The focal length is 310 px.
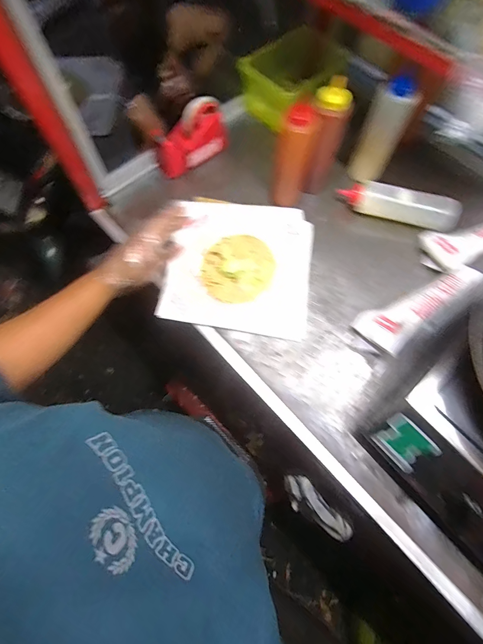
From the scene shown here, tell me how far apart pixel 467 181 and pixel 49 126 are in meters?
0.809

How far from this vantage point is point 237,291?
22.84 inches

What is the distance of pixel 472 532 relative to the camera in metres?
0.395

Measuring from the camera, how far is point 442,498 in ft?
1.317

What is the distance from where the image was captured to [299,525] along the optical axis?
144.7cm

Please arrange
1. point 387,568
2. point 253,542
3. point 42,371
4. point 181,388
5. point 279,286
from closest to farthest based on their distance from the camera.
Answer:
point 253,542 → point 42,371 → point 279,286 → point 181,388 → point 387,568

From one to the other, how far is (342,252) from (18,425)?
0.572m

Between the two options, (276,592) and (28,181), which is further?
(276,592)

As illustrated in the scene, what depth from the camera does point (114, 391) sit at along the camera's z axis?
1.155 meters

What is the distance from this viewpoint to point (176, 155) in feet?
2.086

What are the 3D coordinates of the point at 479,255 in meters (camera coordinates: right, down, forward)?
(0.439, -0.122, 0.577)

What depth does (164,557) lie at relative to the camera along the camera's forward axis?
9.55 inches

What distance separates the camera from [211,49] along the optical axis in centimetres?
130.8

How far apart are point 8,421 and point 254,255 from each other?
473 mm

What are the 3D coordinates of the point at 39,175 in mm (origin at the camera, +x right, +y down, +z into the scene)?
(-678, -490, 1051)

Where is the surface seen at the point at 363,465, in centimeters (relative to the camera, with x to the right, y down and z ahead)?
(19.0, 22.3, 48.7)

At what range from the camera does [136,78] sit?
3.435 feet

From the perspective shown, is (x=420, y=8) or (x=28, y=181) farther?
(x=28, y=181)

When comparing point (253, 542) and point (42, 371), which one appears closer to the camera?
point (253, 542)

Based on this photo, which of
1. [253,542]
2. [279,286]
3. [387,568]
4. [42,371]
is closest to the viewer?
[253,542]

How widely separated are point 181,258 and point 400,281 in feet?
1.364

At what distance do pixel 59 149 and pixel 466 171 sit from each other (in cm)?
79.8

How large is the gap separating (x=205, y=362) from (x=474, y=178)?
83.9cm
